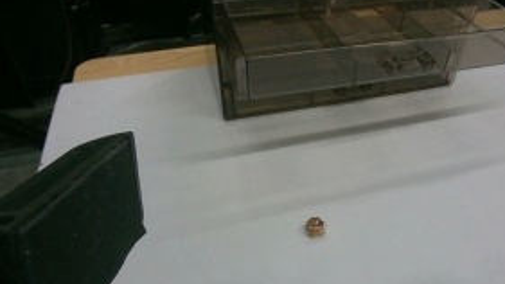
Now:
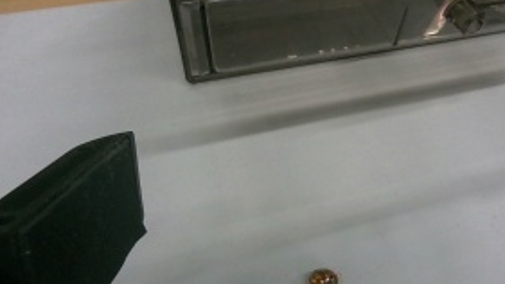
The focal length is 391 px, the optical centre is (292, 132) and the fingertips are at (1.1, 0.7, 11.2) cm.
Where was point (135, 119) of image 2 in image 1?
[189, 142]
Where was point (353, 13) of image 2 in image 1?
[332, 72]
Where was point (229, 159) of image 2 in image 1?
[253, 164]
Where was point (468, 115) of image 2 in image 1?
[416, 137]
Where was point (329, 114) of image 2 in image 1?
[321, 137]
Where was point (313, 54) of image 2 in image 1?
[309, 99]
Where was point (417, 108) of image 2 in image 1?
[381, 133]
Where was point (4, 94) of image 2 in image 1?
[101, 128]
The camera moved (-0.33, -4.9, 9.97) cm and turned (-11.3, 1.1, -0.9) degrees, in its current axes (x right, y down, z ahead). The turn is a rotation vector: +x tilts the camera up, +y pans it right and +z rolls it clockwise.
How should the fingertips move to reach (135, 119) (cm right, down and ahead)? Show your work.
Match in image 1: (189, 142)
Lens distortion: small
Corrected for the turn = (189, 142) rotated by (11.3, -1.1, 0.9) degrees = (180, 62)
Disparity in y = 62 - 119 = -57 px
Pixels from centre = 62 - 132 = -70 px
Depth = (focal length × move down - pixels from centre × move ahead) / disparity = (391 × (-4.9) - (-70) × 9.97) / (-57) = (-1915.9 - (-697.9)) / (-57) = -1218 / (-57) = 21.4 cm
Right of the camera = (x - centre x) × depth / focal length = (135 - 292) × 21.4 / 391 = -8.6 cm
Down from the camera = (y - centre y) × depth / focal length = (119 - 132) × 21.4 / 391 = -0.7 cm
From the fingertips = (right, down, depth) - fingertips = (-8.6, -0.7, 21.4) - (1.1, 0.7, 11.2) = (-9.7, -1.4, 10.2) cm
Would the fingertips close on that exact spot? no
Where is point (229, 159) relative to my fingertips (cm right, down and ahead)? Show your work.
Match in image 1: (253, 164)
Lens distortion: small
Corrected for the turn = (253, 164) rotated by (11.3, -1.1, 0.9) degrees = (245, 86)
Disparity in y = 86 - 159 = -73 px
Pixels from centre = 86 - 132 = -46 px
Depth = (focal length × move down - pixels from centre × move ahead) / disparity = (391 × (-4.9) - (-46) × 9.97) / (-73) = (-1915.9 - (-458.62)) / (-73) = -1457.28 / (-73) = 20.0 cm
Right of the camera = (x - centre x) × depth / focal length = (229 - 292) × 20.0 / 391 = -3.2 cm
Down from the camera = (y - centre y) × depth / focal length = (159 - 132) × 20.0 / 391 = 1.4 cm
From the fingertips = (right, down, depth) - fingertips = (-3.2, 1.4, 20.0) - (1.1, 0.7, 11.2) = (-4.3, 0.7, 8.8) cm
Would the fingertips close on that exact spot? no
